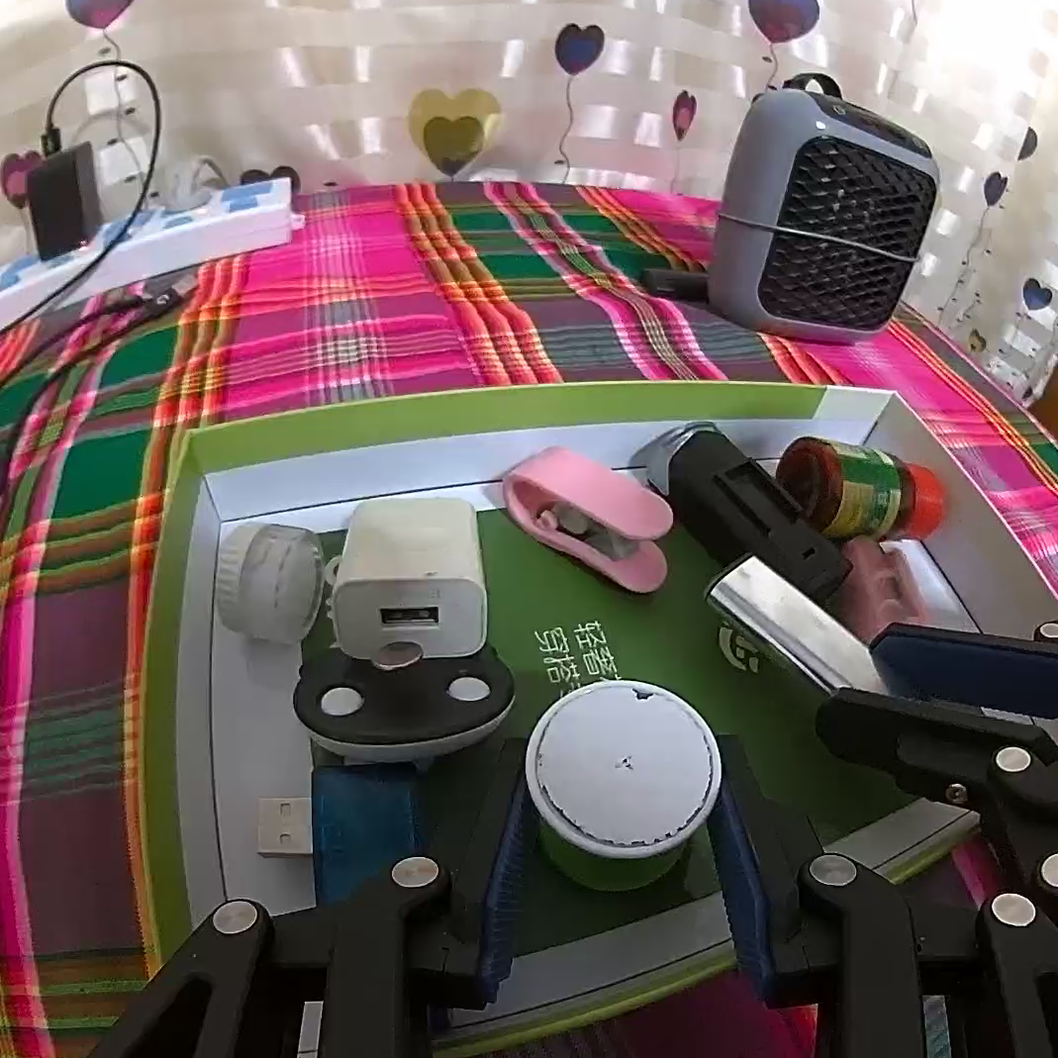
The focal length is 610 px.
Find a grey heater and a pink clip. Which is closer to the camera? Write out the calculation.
Grey heater: pixel (828, 199), depth ≈ 22.7 cm
Pink clip: pixel (570, 503), depth ≈ 15.2 cm
Depths: 15.2 < 22.7
Closer to the camera: pink clip
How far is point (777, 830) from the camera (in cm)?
8.7
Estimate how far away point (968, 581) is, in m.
0.193
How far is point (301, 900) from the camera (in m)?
0.101
